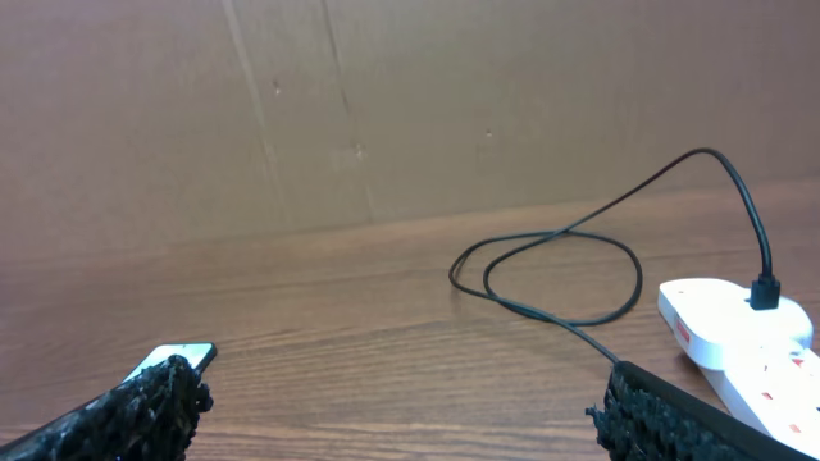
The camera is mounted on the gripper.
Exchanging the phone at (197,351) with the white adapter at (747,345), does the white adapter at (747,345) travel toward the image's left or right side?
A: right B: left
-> B
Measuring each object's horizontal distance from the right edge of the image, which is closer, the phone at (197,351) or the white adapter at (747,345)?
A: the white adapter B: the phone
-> A
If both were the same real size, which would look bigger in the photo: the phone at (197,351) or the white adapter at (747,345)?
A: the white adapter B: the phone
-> A
